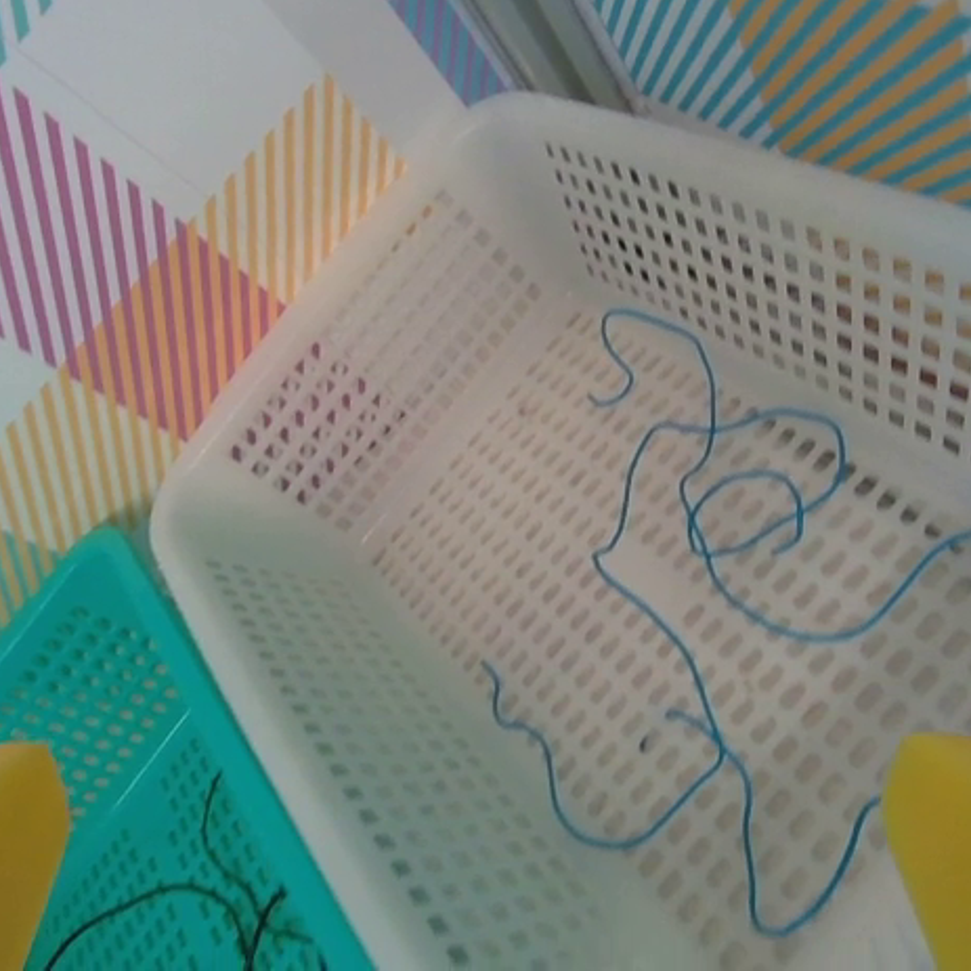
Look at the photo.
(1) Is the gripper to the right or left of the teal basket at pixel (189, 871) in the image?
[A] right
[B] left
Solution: [A]
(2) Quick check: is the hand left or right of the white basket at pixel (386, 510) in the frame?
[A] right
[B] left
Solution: [A]
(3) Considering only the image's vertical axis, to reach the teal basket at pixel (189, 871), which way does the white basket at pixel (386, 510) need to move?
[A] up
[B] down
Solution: [B]
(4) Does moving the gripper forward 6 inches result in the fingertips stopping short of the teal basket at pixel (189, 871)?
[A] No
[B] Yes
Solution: [B]
